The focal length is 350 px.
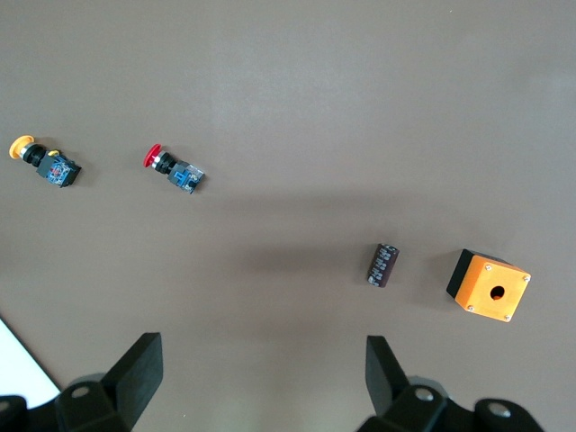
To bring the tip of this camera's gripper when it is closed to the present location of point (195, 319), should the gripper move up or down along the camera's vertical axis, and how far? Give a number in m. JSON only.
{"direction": "down", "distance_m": 0.107}

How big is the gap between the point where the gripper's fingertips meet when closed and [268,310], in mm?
414

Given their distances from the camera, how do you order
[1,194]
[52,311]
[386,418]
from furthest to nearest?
[52,311]
[1,194]
[386,418]

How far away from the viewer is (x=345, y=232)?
21.15 inches

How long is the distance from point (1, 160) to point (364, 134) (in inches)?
21.10

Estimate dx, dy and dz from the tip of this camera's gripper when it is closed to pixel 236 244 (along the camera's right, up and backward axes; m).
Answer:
(-0.073, 0.018, -0.377)

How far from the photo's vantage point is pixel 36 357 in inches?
23.00

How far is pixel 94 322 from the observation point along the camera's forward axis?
0.571 m

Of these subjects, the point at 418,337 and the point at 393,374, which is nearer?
the point at 393,374

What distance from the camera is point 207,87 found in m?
0.489

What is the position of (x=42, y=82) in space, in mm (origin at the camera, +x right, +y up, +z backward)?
(-349, 191, -487)

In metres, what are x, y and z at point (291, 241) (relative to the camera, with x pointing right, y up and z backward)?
(0.001, -0.037, -0.540)

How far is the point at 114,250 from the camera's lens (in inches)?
21.36

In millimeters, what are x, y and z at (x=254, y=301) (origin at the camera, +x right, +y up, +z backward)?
(-58, -137, -563)

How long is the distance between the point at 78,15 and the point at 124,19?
0.062 metres

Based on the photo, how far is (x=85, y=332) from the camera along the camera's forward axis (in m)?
0.575

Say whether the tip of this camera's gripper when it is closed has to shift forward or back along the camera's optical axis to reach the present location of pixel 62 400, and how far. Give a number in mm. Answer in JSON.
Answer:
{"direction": "back", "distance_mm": 61}

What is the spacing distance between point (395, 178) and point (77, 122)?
18.55 inches

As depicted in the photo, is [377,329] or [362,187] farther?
[377,329]

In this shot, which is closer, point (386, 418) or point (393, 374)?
point (386, 418)

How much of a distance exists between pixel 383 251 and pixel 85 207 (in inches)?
18.07

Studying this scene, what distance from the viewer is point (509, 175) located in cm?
51.9

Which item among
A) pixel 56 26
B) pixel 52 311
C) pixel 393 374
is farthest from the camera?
pixel 52 311

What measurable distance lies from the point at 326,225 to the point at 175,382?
0.377 m

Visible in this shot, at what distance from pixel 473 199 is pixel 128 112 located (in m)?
0.527

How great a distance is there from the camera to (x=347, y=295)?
1.841ft

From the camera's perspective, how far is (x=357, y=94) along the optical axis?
0.492m
